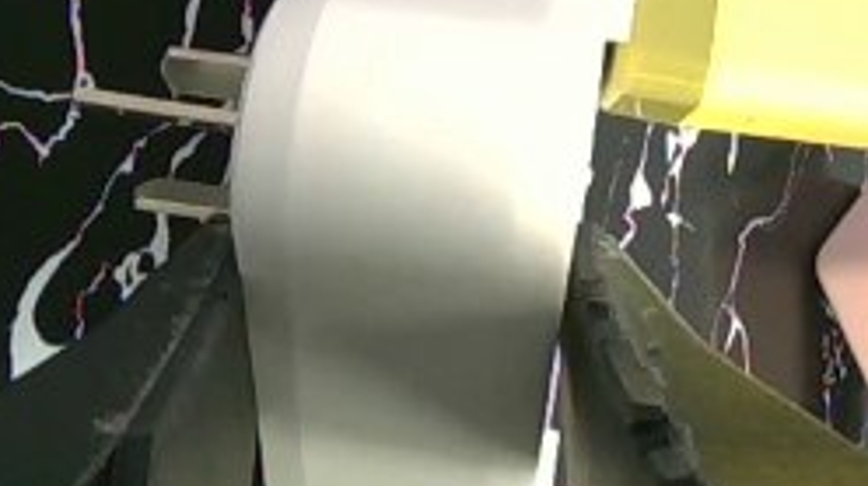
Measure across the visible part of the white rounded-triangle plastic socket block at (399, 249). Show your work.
Physical size ≈ 3.1 cm
Edges: (231, 220), (565, 278)
Apparent size = √((565 - 231)² + (278 - 220)²) = 339 px
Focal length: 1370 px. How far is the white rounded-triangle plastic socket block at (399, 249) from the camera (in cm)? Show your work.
Distance = focal length × physical size / apparent size = 1370 × 3.1 / 339 = 12.5 cm
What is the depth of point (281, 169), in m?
0.123
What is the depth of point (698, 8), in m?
0.191
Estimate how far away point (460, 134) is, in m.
0.121
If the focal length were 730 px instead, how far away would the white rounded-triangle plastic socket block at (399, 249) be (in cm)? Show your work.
Distance = focal length × physical size / apparent size = 730 × 3.1 / 339 = 6.7 cm
